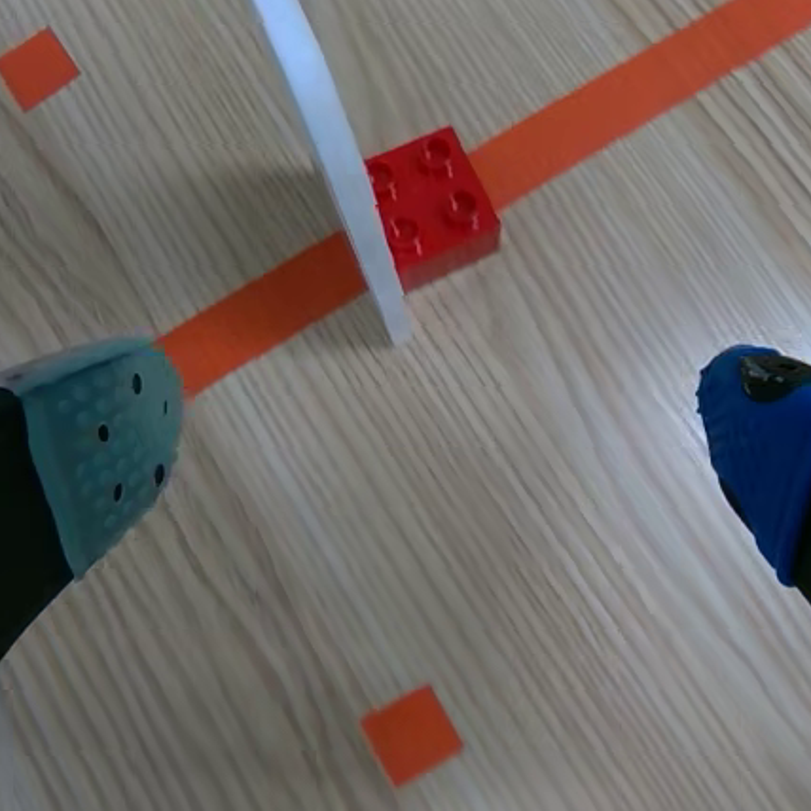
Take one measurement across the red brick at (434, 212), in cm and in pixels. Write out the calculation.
True size ≈ 3.4 cm
Edges: (406, 145), (457, 267)
Apparent size = sqrt((457 - 406)^2 + (267 - 145)^2) = 132 px
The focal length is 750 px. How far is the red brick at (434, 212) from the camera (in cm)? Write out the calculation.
Depth = focal length * true size / apparent size = 750 * 3.4 / 132 = 19.3 cm
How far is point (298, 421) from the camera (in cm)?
20.2
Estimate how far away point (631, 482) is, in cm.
19.9
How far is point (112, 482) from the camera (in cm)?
10.7
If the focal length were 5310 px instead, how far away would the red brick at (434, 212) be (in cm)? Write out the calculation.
Depth = focal length * true size / apparent size = 5310 * 3.4 / 132 = 136.8 cm
